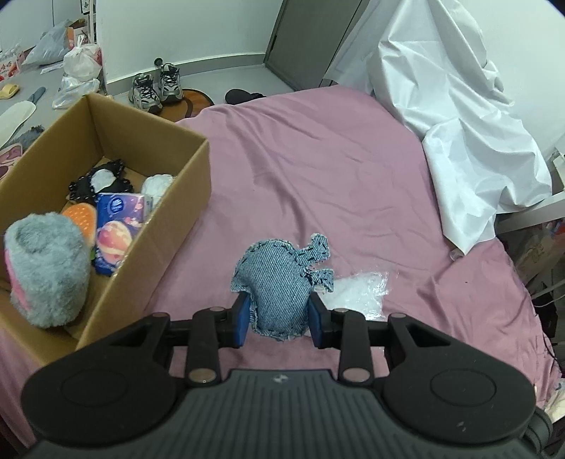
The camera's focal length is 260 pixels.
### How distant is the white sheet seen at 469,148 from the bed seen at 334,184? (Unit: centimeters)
39.4

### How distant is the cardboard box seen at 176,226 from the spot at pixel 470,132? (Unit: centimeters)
59.1

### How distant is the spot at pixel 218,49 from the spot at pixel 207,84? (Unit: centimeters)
22.8

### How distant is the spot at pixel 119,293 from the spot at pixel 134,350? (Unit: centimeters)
8.5

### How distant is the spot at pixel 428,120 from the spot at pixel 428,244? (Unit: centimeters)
29.6

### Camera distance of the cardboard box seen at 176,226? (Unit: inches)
7.4

